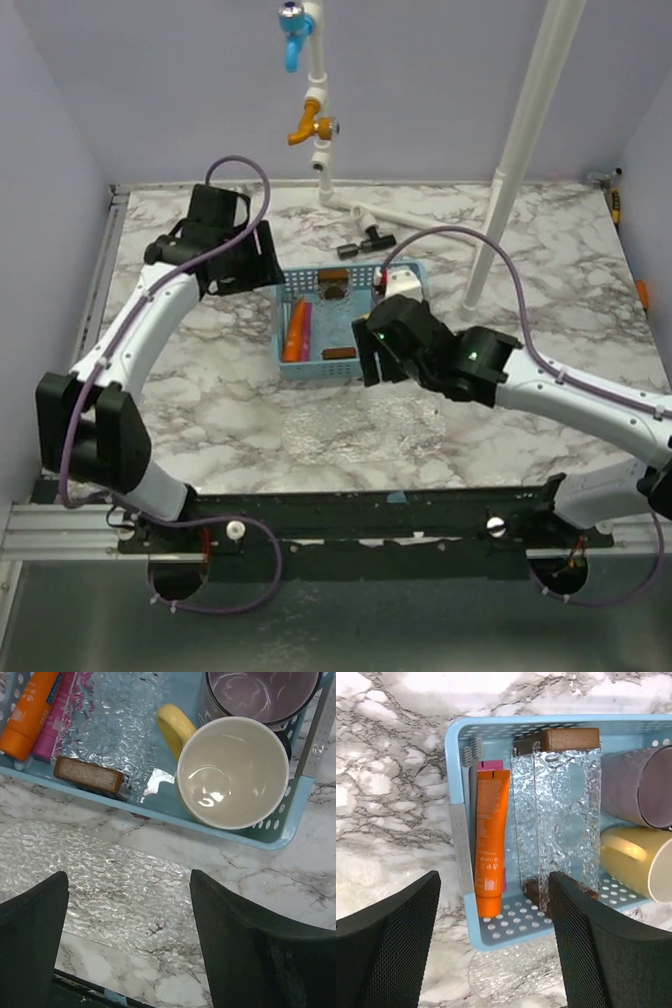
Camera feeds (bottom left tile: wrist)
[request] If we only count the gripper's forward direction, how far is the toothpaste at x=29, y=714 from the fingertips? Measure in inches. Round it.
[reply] It's 7 inches.
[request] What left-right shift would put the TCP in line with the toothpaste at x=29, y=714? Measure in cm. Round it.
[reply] Should be 10 centimetres to the left.
